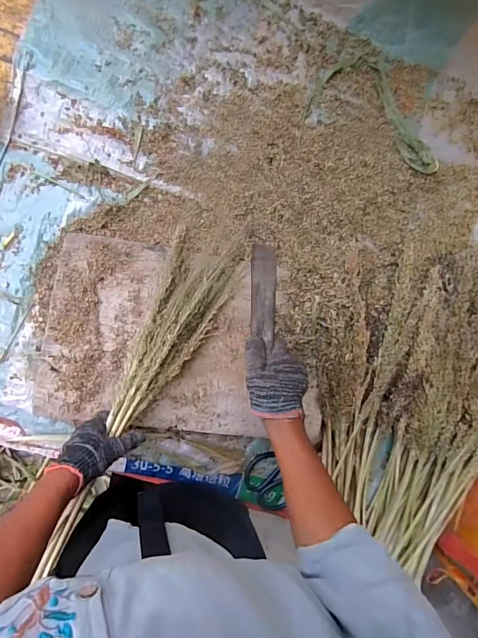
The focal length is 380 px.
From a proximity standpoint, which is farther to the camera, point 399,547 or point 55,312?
point 399,547

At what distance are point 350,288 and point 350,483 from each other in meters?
0.364

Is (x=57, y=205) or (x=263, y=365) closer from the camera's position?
(x=263, y=365)

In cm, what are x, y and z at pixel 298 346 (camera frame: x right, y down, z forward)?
(10.5, 4.9, 68.0)

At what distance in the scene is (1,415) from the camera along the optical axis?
652 mm

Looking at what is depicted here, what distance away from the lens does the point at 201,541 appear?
1.590 ft

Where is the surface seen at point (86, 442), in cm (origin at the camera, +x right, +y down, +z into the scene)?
(-20.3, 16.5, 51.4)

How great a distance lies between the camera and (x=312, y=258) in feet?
2.252

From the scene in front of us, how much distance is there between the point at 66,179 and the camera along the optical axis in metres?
0.671

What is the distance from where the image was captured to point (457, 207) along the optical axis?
31.44 inches

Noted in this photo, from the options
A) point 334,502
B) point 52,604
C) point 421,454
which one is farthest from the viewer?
point 421,454

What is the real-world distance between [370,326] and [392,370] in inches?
3.34

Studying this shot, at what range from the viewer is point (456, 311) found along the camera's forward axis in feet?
2.264

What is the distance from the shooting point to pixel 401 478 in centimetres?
70.9

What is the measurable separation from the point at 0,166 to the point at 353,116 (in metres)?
0.659

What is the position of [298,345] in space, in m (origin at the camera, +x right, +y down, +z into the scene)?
(0.105, 0.046, 0.679)

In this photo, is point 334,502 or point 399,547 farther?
point 399,547

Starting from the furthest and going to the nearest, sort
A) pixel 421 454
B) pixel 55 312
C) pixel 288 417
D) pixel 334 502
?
pixel 421 454
pixel 55 312
pixel 288 417
pixel 334 502

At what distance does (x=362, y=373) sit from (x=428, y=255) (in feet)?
0.903

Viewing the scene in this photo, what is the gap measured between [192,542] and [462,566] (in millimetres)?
502

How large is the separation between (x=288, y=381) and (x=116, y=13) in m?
0.727

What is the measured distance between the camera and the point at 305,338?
677 millimetres

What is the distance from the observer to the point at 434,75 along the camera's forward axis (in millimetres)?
790
